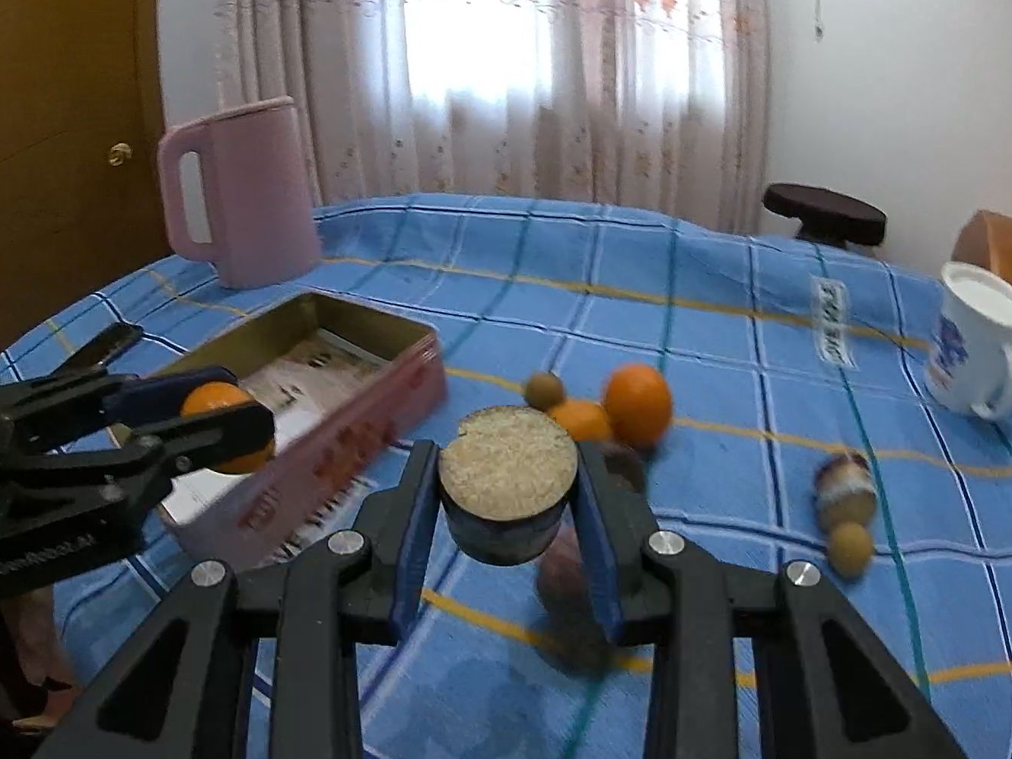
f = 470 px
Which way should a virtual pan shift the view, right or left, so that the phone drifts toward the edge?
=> right
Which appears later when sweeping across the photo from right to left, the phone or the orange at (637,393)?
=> the phone
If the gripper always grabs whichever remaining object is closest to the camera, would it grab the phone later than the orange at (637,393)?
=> yes
